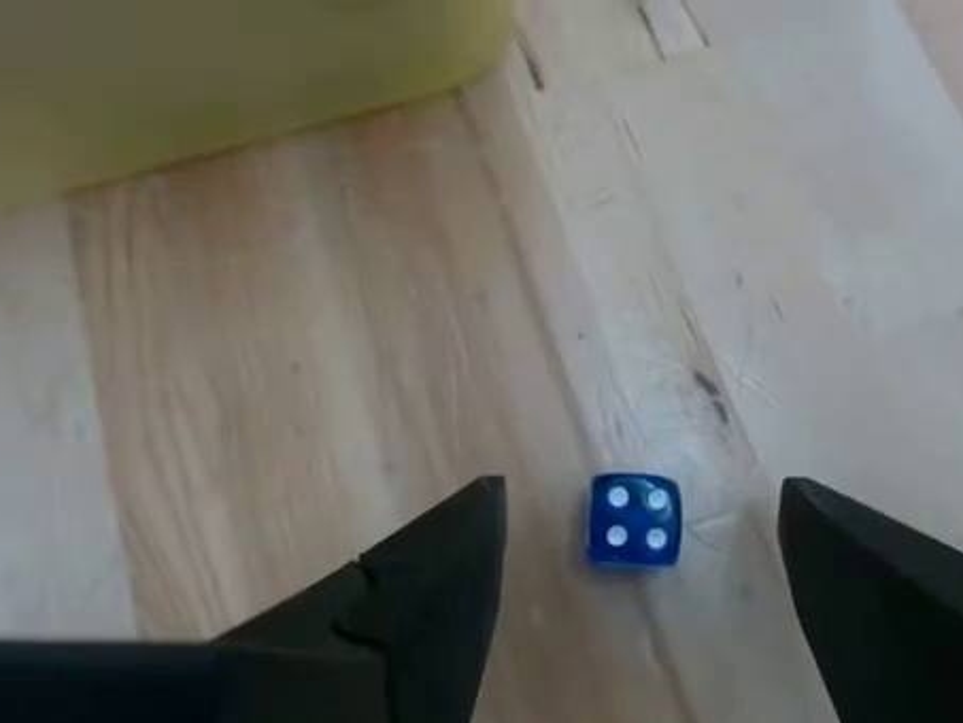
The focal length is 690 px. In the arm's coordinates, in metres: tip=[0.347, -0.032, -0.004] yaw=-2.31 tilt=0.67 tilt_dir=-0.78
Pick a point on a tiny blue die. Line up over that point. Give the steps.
Tiny blue die: at (636, 498)
Going straight down, the gripper lands at: (647, 503)
Offset right in the image: about -0.003 m
Offset up in the image: about 0.000 m
Image right, in the arm's axes = (cos(yaw), sin(yaw)) = (cos(-2.31), sin(-2.31)) = (-0.674, -0.739)
Image up, in the arm's axes = (-sin(yaw), cos(yaw)) = (0.739, -0.674)
Move = offset right * image right + offset up * image up = -0.003 * (-0.674, -0.739) + 0.000 * (0.739, -0.674) = (0.002, 0.002) m
Target = tip + move = (0.347, -0.032) + (0.002, 0.002) = (0.349, -0.030) m
Length of the move = sqrt(0.002^2 + 0.002^2) = 0.003 m
Already lined up (within 0.02 m)? 0.003 < 0.02, so yes
